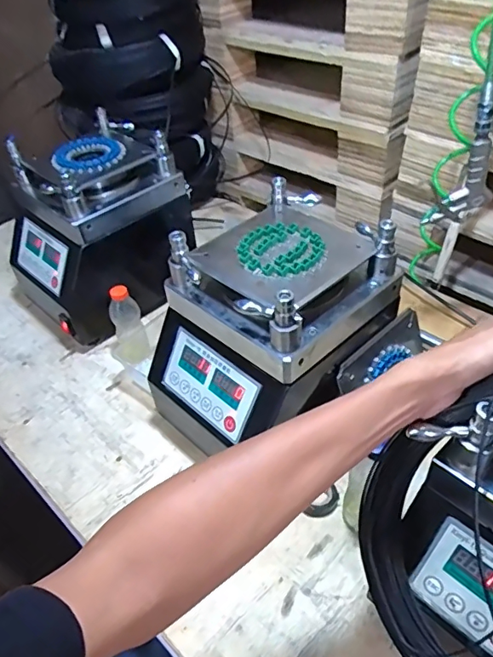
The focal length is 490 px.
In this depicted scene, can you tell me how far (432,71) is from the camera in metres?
0.886

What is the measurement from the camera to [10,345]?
0.937 meters

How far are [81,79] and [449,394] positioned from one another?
1.095m

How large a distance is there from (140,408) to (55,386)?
0.170 metres

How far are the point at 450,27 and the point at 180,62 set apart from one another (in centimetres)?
53.6

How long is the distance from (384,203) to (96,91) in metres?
0.661

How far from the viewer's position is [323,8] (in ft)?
3.487

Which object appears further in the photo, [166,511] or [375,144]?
[375,144]

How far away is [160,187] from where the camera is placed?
34.38 inches

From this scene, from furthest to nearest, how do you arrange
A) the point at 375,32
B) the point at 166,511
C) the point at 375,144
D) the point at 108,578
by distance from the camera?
the point at 375,144 → the point at 375,32 → the point at 166,511 → the point at 108,578

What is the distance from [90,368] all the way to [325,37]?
80.6cm

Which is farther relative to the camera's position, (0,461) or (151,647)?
(0,461)

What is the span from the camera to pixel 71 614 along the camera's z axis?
239mm

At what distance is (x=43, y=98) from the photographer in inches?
58.26

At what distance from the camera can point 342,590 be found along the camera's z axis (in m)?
0.555

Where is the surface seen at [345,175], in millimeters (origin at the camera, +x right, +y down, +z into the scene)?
(220, -332, 1143)

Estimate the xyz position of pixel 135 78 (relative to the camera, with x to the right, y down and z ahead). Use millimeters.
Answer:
(-228, -507, 1087)

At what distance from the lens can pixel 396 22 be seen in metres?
0.911

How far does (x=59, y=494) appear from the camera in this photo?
69.4cm

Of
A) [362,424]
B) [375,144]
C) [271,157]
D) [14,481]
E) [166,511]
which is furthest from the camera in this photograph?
[14,481]

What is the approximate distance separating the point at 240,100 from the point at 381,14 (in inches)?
17.95

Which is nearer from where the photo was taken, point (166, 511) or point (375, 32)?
point (166, 511)

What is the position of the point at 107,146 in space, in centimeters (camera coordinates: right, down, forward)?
(-23.5, -30.3, 88.3)
